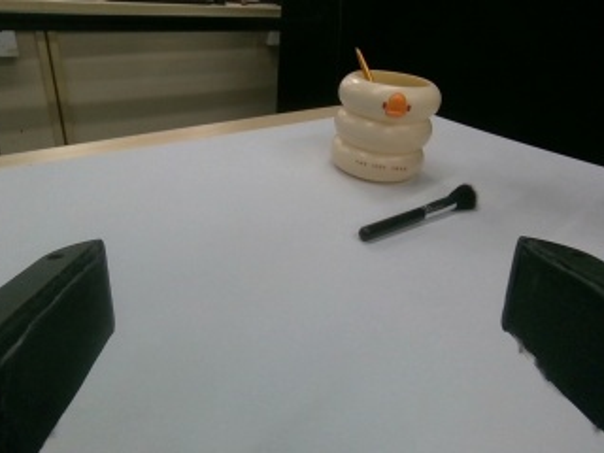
- Depth comparison between the spot at pixel (80,63) and the spot at pixel (112,395): which is farther?
- The farther one is the spot at pixel (80,63).
- Which is farther out, the spot at pixel (82,208) or the spot at pixel (385,352)?
- The spot at pixel (82,208), by depth.
- Judge whether the spot at pixel (80,146) lies more than 40 centimetres away from the camera.
- Yes
- Estimate the true distance between the spot at pixel (112,395) and the spot at pixel (80,63).
- Somewhere around 145.5 centimetres.
- Camera-to-spot at pixel (142,68) range?
- 147.2 centimetres.
- Give the depth of the spot at pixel (148,176) relative to the camera.
- Depth: 39.2 centimetres.
